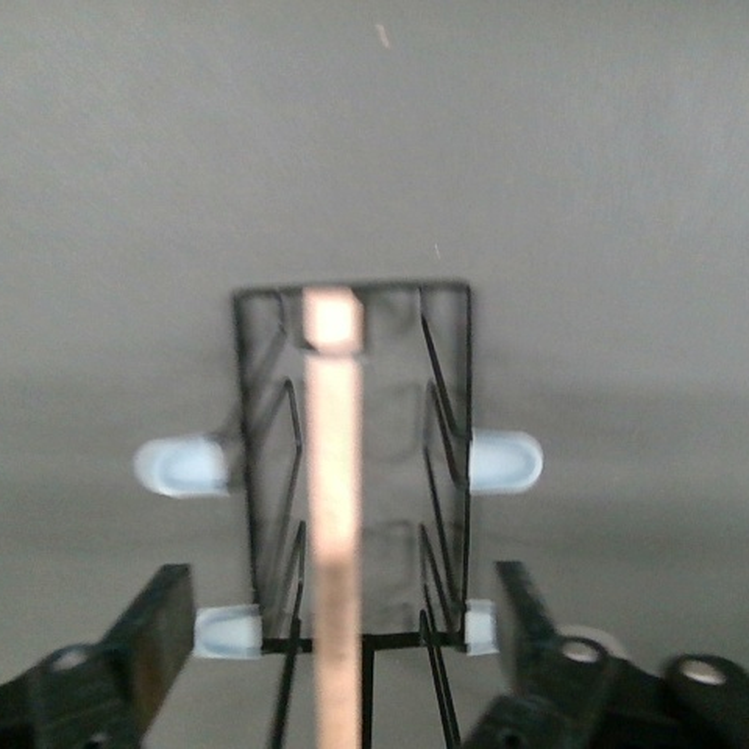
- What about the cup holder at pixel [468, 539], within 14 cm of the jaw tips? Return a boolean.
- false
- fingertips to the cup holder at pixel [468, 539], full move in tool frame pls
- right by 6.4 cm, then down by 5.4 cm, then forward by 20.8 cm
